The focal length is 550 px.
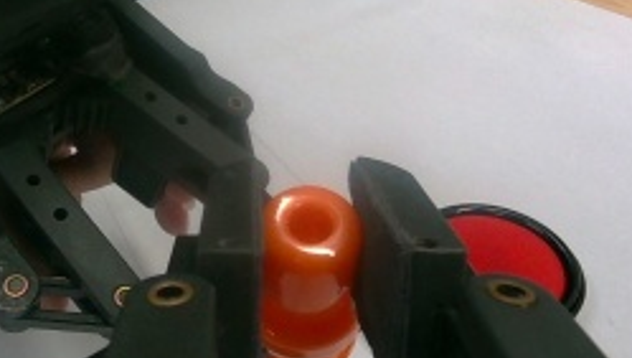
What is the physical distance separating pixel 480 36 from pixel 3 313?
375 mm

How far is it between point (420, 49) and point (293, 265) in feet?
1.104

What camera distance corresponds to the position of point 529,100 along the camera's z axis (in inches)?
13.47

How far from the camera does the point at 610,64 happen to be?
14.68 inches

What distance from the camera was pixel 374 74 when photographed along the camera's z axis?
37.0cm

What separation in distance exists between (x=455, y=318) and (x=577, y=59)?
35.8 cm

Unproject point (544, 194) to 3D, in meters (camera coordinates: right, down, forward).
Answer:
(0.109, 0.007, 0.277)

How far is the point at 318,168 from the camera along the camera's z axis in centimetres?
29.5

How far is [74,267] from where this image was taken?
0.364 feet

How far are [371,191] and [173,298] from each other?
36 mm

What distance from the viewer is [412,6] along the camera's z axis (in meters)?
0.452

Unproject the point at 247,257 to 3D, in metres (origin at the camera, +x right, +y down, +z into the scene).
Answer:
(-0.008, 0.010, 0.066)

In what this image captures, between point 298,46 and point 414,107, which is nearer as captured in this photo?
point 414,107

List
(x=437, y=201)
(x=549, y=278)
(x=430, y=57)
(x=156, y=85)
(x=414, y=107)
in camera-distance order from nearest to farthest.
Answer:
(x=156, y=85)
(x=549, y=278)
(x=437, y=201)
(x=414, y=107)
(x=430, y=57)

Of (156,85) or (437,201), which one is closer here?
(156,85)

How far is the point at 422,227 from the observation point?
7.5 centimetres

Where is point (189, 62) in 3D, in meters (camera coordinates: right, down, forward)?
(-0.036, -0.033, 0.151)

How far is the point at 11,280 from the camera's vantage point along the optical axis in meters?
0.106

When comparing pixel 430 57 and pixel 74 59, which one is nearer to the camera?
pixel 74 59

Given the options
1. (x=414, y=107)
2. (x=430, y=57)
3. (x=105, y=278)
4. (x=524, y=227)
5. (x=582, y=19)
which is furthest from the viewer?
(x=582, y=19)

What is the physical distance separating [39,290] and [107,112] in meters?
0.054

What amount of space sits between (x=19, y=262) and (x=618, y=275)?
226 mm

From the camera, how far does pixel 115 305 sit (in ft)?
0.367
